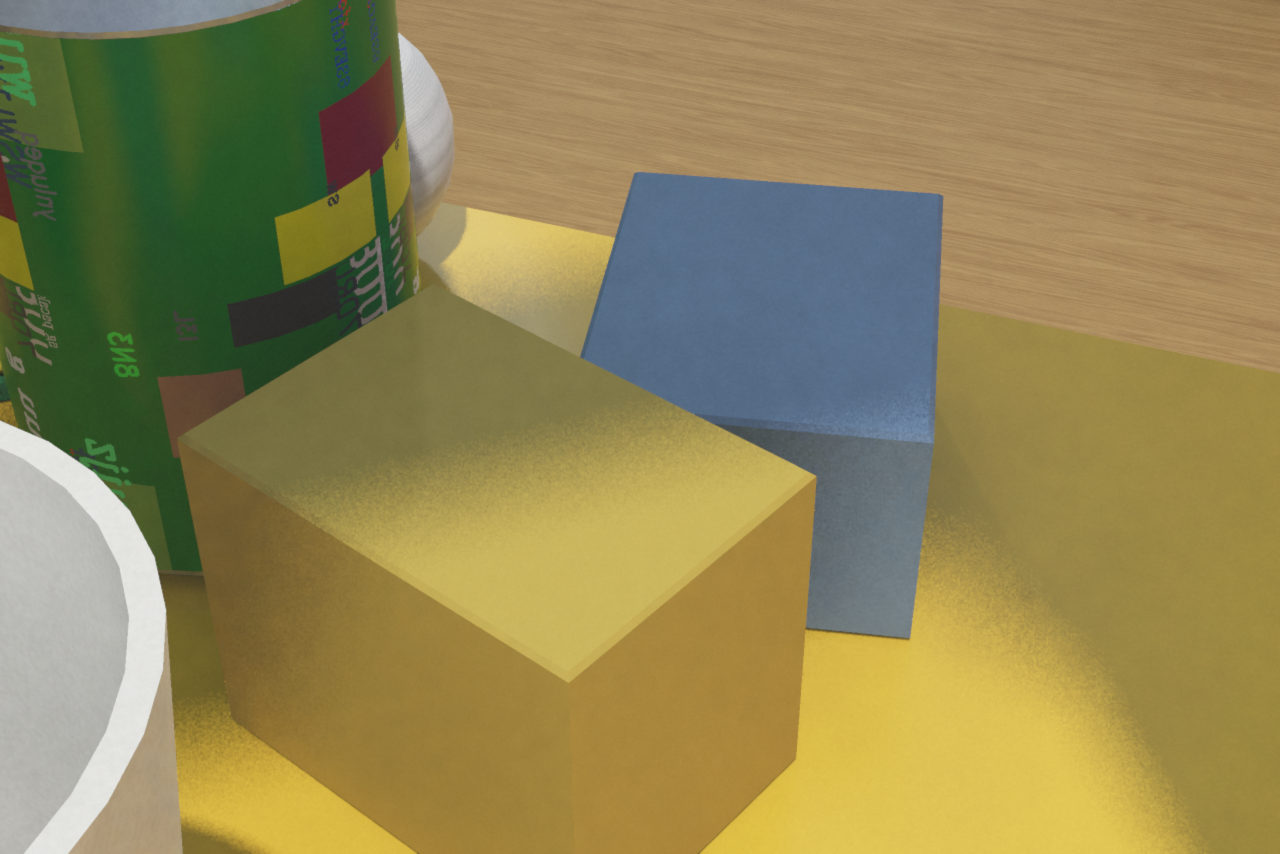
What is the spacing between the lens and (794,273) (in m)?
0.32

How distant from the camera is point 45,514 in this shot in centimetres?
17.3

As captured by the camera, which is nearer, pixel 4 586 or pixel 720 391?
pixel 4 586

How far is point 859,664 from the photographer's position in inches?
12.22

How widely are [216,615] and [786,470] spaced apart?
0.302 feet

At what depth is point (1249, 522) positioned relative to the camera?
338 millimetres

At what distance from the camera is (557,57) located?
219.5 centimetres

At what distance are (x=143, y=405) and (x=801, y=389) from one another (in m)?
0.10

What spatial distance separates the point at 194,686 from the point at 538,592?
94mm

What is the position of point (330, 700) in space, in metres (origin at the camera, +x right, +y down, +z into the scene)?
(-0.045, 0.040, 0.273)

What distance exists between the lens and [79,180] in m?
0.27

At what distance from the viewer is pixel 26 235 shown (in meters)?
0.28

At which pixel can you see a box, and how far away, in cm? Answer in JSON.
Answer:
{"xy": [503, 589], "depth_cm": 23.9}

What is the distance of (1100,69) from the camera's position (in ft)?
7.11

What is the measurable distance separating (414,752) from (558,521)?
4.2 centimetres

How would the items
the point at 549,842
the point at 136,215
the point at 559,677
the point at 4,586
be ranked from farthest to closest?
the point at 136,215
the point at 549,842
the point at 559,677
the point at 4,586

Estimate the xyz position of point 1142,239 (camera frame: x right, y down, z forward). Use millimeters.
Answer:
(506, -189, 1879)

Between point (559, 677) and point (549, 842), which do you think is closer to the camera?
point (559, 677)
